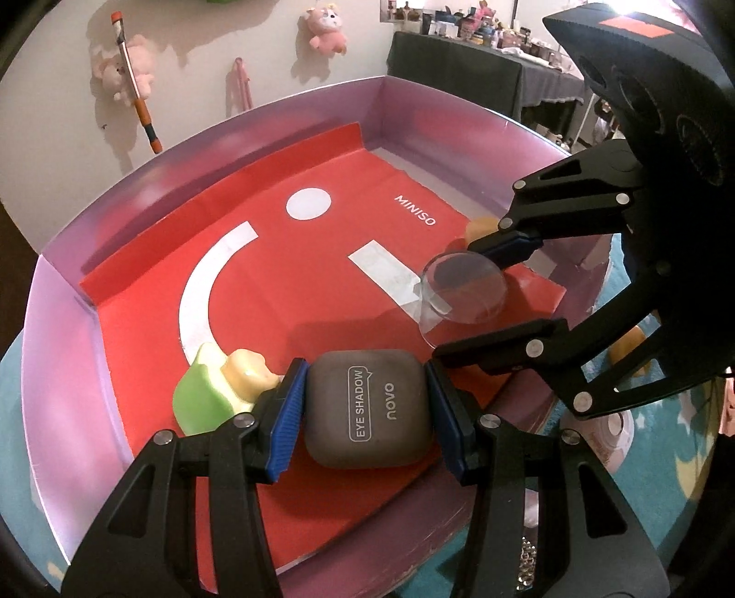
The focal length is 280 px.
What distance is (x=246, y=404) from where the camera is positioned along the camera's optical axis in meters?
0.095

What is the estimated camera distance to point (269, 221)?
7.24 inches

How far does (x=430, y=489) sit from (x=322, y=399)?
2.29 inches

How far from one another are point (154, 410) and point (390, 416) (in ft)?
0.406

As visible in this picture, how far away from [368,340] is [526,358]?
76mm

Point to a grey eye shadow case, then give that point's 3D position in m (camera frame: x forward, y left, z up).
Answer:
(370,410), at (0.097, -0.002, -0.042)

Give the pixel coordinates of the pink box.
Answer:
(65, 368)

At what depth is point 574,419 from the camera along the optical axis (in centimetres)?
9.7

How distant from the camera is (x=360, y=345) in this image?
5.43 inches

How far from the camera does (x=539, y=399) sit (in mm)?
90

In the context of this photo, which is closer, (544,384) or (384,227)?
(544,384)

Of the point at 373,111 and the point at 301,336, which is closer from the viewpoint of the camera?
the point at 301,336

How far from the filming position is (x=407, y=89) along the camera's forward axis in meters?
0.194

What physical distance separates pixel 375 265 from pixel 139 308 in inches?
6.23

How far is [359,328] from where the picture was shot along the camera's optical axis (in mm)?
143

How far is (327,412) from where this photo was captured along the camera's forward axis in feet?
0.315

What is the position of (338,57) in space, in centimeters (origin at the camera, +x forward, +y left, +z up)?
(92.2, 11.5, 103.3)

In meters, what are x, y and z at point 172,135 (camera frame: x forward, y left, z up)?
(0.734, 0.703, 0.577)

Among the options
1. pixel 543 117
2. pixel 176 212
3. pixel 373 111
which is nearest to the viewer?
pixel 176 212
